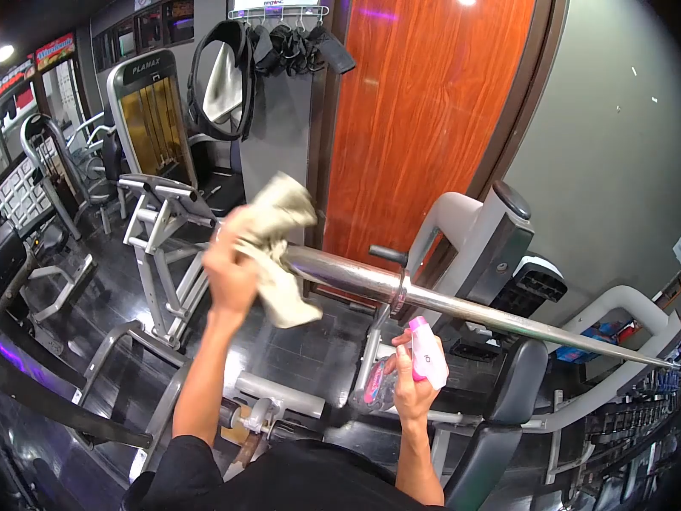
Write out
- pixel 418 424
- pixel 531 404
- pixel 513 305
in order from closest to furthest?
pixel 418 424 → pixel 531 404 → pixel 513 305

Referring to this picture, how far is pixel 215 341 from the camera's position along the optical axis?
11.89 inches

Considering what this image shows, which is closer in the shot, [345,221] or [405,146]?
[405,146]

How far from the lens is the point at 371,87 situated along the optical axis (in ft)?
2.373

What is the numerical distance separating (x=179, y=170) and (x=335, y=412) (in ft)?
7.073

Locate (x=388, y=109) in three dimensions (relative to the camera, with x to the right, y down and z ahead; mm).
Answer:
(163, -485, 763)

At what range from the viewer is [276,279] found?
0.350 meters

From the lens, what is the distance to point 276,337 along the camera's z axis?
151.4 cm

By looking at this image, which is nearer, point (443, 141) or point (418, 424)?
point (418, 424)

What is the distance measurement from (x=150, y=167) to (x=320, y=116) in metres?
1.531

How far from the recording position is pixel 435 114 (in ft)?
2.382

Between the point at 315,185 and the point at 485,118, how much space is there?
2.332 ft

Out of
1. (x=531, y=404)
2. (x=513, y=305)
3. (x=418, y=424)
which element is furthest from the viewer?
(x=513, y=305)

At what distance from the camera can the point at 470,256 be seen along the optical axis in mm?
403

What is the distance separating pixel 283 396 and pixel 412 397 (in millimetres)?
1155

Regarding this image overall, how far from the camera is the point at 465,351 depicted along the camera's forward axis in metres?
1.193

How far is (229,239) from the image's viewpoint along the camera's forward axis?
286 mm

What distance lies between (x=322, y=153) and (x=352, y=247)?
49.7 cm

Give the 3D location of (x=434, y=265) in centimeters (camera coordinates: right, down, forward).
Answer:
(45.0, 4.7, 119.7)

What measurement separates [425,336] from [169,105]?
218.9 centimetres

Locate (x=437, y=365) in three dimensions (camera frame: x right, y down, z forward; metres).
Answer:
(0.110, 0.122, 0.259)

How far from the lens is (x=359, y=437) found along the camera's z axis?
118.7 cm
